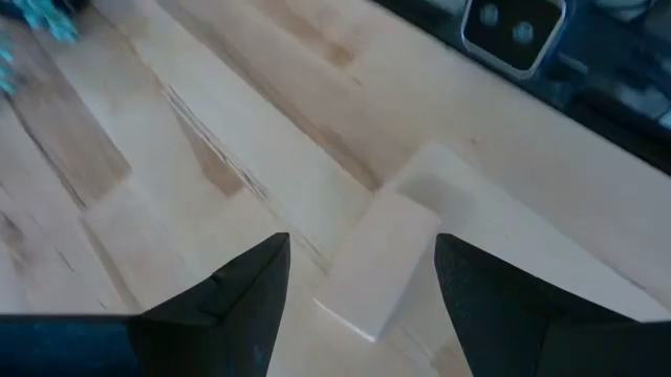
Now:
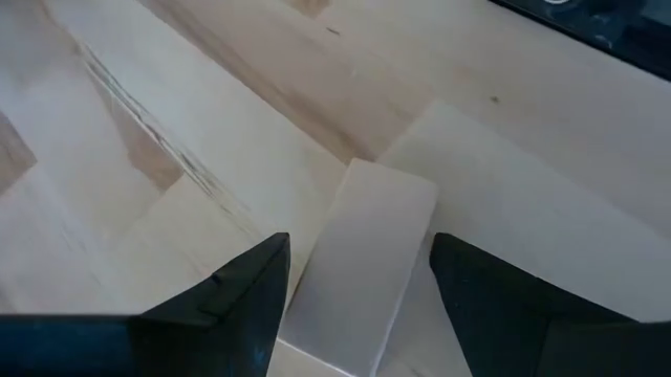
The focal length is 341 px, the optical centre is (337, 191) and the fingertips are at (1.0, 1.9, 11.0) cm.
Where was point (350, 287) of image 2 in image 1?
[366, 273]
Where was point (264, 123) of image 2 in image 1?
[304, 151]
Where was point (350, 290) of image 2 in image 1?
[366, 275]
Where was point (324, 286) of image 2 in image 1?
[347, 274]
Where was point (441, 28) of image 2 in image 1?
[438, 84]
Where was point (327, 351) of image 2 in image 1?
[349, 314]
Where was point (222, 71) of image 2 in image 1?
[272, 109]
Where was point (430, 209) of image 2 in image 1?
[432, 233]
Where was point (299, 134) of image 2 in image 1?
[331, 162]
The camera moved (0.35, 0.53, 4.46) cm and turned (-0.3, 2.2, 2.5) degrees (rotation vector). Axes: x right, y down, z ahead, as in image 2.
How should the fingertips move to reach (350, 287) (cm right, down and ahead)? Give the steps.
In image 1: (366, 273)
Lens distortion: small
Corrected for the turn = (366, 273) rotated by (0.3, -2.2, -2.5) degrees = (356, 270)
Disparity in y = 270 − 287 = -17 px
Pixels from centre = 270 − 191 = 79 px
Depth = (focal length × move down − pixels from centre × move ahead) ÷ disparity = (341 × 0.53 − 79 × 4.46) ÷ (-17) = (180.73 − 352.34) ÷ (-17) = -171.61 ÷ (-17) = 10.1 cm
Right of the camera = (x − centre x) × depth ÷ focal length = (350 − 337) × 10.1 ÷ 341 = 0.4 cm
Down from the camera = (y − centre y) × depth ÷ focal length = (287 − 191) × 10.1 ÷ 341 = 2.8 cm
Offset = (right, down, depth) − fingertips = (0.4, 2.8, 10.1) − (1.0, 1.9, 11.0) = (-0.6, 0.9, -0.9) cm
Between the fingers? yes
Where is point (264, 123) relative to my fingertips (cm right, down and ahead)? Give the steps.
In image 1: (304, 151)
Lens distortion: small
Corrected for the turn = (304, 151) rotated by (0.3, -2.2, -2.5) degrees = (289, 151)
Disparity in y = 151 − 123 = 28 px
Pixels from centre = 151 − 191 = -40 px
Depth = (focal length × move down − pixels from centre × move ahead) ÷ disparity = (341 × 0.53 − (-40) × 4.46) ÷ 28 = (180.73 − (-178.4)) ÷ 28 = 359.13 ÷ 28 = 12.8 cm
Right of the camera = (x − centre x) × depth ÷ focal length = (264 − 337) × 12.8 ÷ 341 = -2.7 cm
Down from the camera = (y − centre y) × depth ÷ focal length = (123 − 191) × 12.8 ÷ 341 = -2.6 cm
Offset = (right, down, depth) − fingertips = (-2.7, -2.6, 12.8) − (1.0, 1.9, 11.0) = (-3.7, -4.5, 1.8) cm
Between the fingers? no
